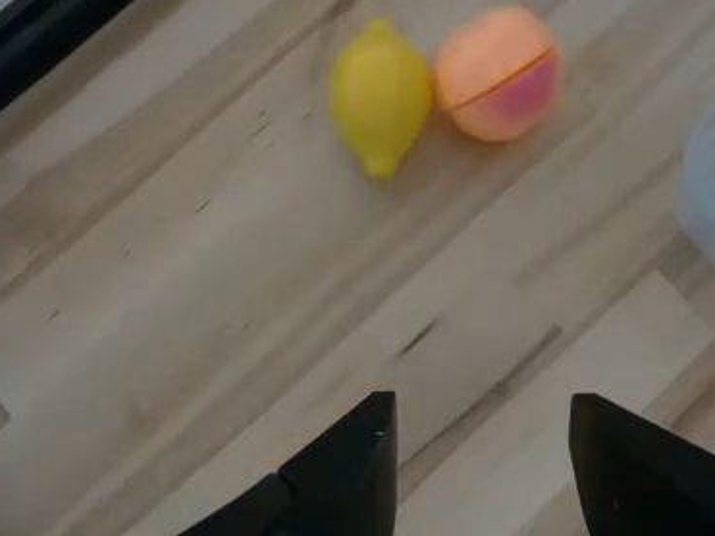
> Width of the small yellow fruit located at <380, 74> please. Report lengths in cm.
4.5 centimetres
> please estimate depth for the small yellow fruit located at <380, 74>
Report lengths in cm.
24.4 centimetres
